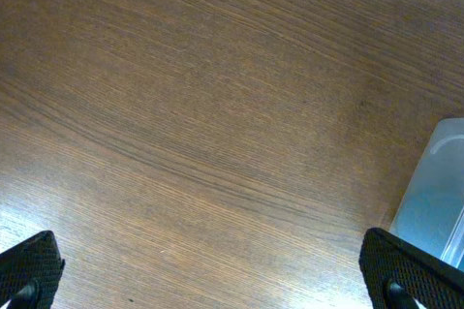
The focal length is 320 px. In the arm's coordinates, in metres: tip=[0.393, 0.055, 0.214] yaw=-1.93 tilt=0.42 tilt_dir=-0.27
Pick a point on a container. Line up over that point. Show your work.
Container: pixel (459, 215)
Going straight down, the gripper lands at: (221, 159)
Error right in the picture ≈ 0.161 m
Error up in the picture ≈ -0.022 m
Picture right, in the arm's axes = (cos(yaw), sin(yaw)) = (cos(-1.93), sin(-1.93)) = (-0.352, -0.936)
Picture up, in the arm's axes = (-sin(yaw), cos(yaw)) = (0.936, -0.352)
Move = error right × picture right + error up × picture up = 0.161 × (-0.352, -0.936) + (-0.022) × (0.936, -0.352) = (-0.077, -0.143) m
Target = tip + move = (0.393, 0.055) + (-0.077, -0.143) = (0.316, -0.088) m
Length of the move = √((-0.077)² + (-0.143)²) = 0.162 m
Lined up before the move (within 0.02 m)? 0.162 ≥ 0.02, so no
